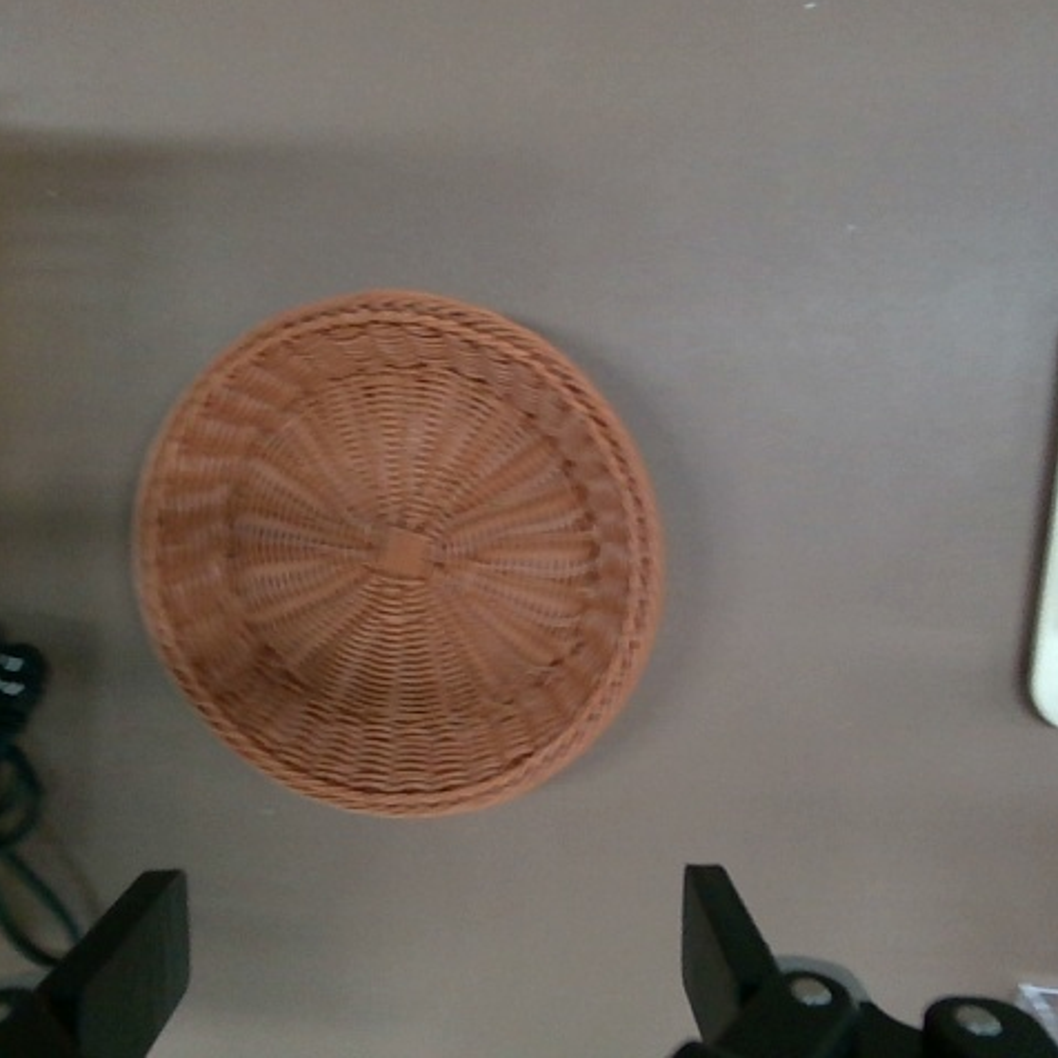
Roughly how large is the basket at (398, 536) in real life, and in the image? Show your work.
Real size ≈ 29.1 cm
Edges: (240, 340), (560, 767)
Size in pixels = √((560 - 240)² + (767 - 340)²) = 534 px
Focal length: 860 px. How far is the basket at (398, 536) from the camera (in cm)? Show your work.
Distance from the camera = focal length · real size / size in pixels = 860 · 29.1 / 534 = 46.9 cm
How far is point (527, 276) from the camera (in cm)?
49.8
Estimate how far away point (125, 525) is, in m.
0.529
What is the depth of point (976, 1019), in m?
0.097
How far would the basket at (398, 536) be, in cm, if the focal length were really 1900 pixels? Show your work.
Distance from the camera = focal length · real size / size in pixels = 1900 · 29.1 / 534 = 103.5 cm
